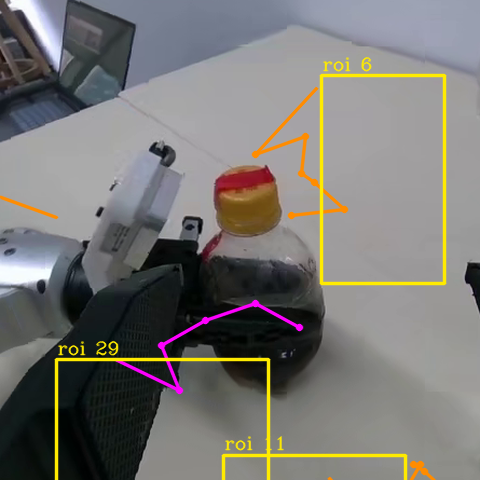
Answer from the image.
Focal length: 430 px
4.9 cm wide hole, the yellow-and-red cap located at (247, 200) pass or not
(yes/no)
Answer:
Yes
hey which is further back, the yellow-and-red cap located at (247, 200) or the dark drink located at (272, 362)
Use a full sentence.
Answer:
When the yellow-and-red cap located at (247, 200) and the dark drink located at (272, 362) are compared by camera distance, the farther is the dark drink.
